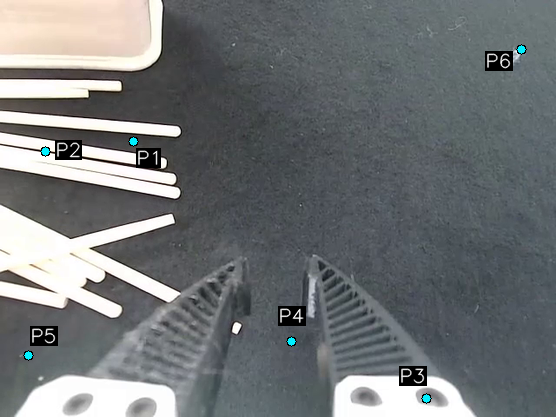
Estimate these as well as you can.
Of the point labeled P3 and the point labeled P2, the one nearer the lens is the point labeled P3.
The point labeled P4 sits 19 centimeters from the camera.
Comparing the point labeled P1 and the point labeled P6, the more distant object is the point labeled P6.
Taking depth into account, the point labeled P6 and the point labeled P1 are 26 centimeters apart.
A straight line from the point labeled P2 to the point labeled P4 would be 16 centimeters long.
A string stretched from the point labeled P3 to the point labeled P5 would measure 17 centimeters.
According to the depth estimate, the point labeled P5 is 17 centimeters from the camera.
